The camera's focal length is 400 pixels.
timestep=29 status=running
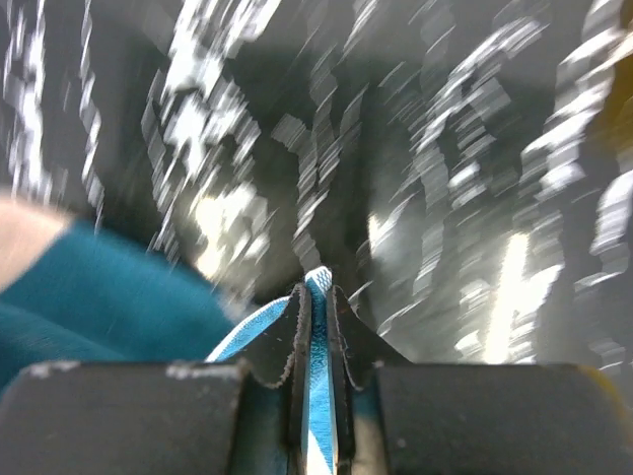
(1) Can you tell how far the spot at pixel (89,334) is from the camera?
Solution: About 9.5in.
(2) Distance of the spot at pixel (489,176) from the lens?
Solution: About 9.2in.
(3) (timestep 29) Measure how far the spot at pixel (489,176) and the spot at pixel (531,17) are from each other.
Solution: About 3.5in.
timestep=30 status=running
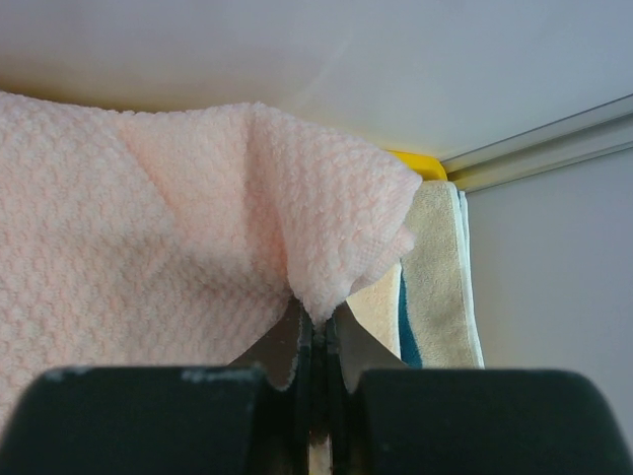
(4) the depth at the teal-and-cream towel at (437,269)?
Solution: About 12.2in.
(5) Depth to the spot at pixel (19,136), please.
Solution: About 5.2in.
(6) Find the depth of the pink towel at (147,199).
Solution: About 5.7in.
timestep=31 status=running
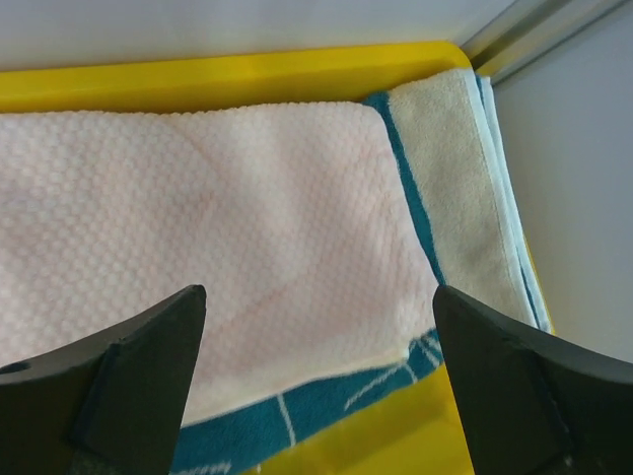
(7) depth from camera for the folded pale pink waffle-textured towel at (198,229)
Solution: About 7.6in.
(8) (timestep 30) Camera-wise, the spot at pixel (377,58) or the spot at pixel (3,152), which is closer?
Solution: The spot at pixel (3,152).
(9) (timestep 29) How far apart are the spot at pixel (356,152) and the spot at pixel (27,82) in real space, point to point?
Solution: About 7.9in.
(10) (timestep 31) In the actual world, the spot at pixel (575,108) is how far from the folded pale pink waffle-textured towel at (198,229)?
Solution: About 8.7in.
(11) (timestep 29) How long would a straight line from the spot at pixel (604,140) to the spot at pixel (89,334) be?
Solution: About 12.9in.
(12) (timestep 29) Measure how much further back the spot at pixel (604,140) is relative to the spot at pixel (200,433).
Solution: About 7.6in.
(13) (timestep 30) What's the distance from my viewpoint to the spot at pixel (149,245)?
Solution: About 5.7in.
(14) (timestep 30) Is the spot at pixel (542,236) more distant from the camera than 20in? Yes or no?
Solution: No.
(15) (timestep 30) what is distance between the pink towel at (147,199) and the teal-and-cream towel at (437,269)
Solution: About 9.1in.
